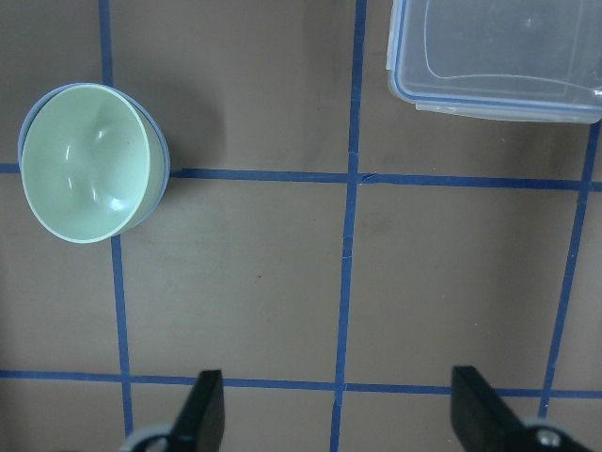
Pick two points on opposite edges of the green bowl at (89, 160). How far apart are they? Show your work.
True span ≈ 13.2 cm
Edge pixels: (21, 178), (166, 142)
Span in pixels = √((166 − 21)² + (178 − 142)²) = 149 px
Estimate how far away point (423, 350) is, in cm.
48.3
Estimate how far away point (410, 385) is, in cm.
49.3
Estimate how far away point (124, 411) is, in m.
0.506
